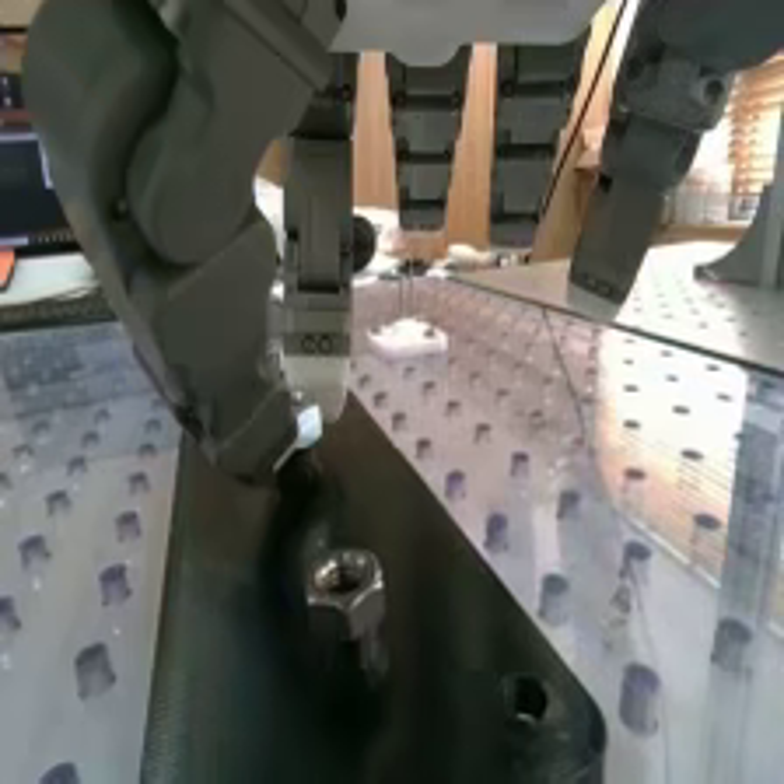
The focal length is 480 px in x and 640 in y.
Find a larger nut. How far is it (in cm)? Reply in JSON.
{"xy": [344, 586], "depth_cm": 8.6}
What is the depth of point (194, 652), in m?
0.089
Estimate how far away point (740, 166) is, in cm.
243.8
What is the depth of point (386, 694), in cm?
7.9
